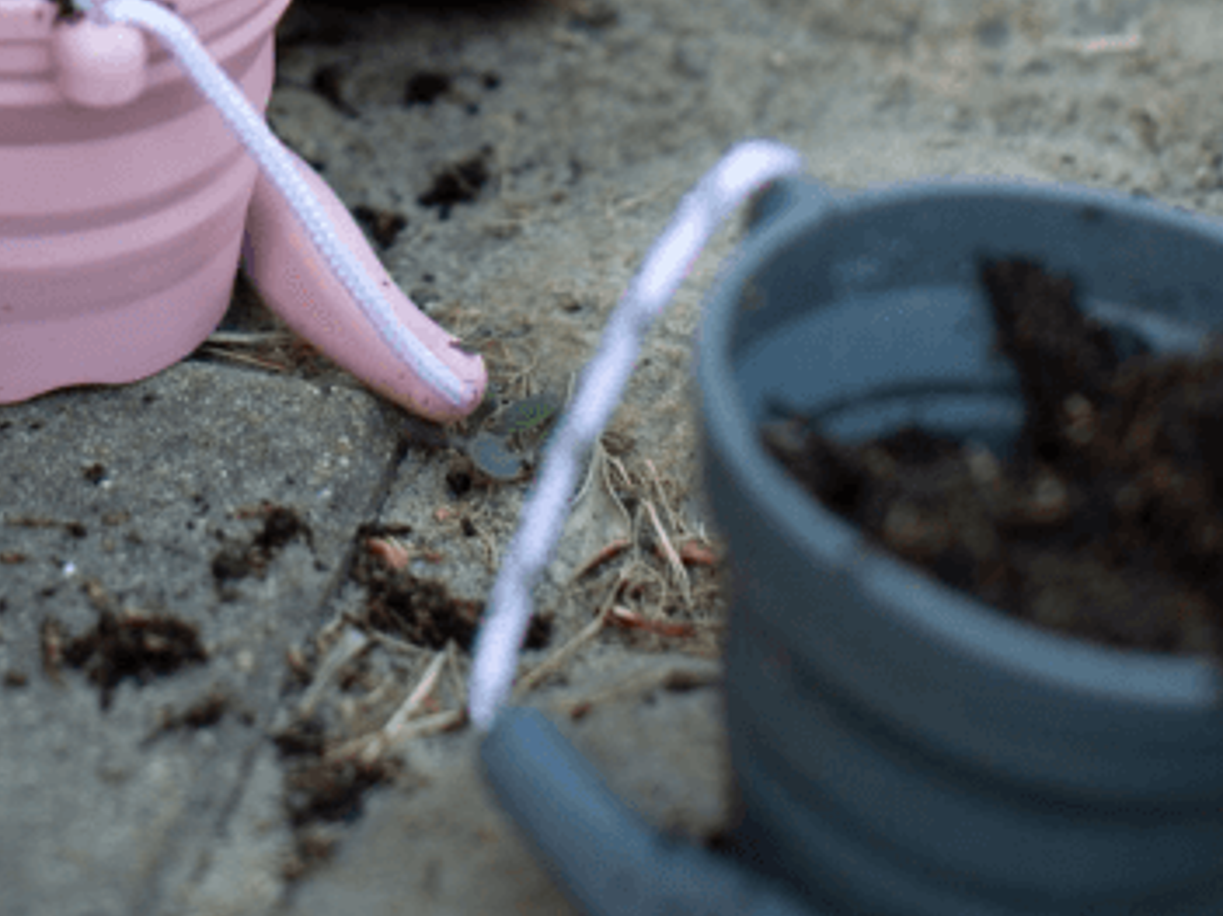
distance the collapsible pink bucket near <1, 141> to the white rope handle near <601, 405> - 0.14 meters.
the collapsible pink bucket near <1, 141> distance to camera - 0.56 meters.
